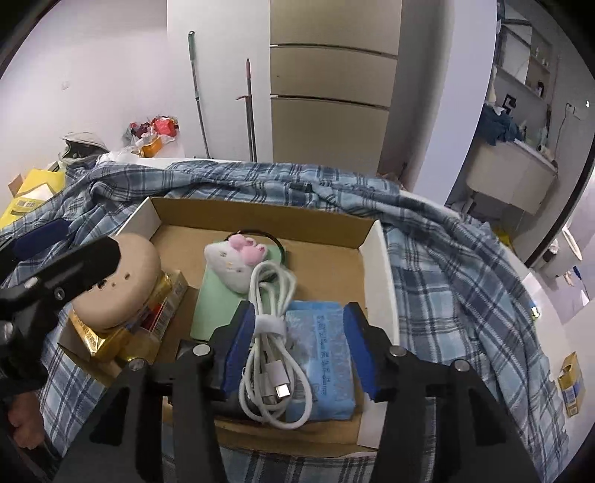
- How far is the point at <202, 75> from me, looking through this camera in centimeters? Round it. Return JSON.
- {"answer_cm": 116}
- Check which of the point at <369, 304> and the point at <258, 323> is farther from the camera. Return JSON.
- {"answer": "point at <369, 304>"}
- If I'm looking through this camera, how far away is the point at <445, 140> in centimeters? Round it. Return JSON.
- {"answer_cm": 87}
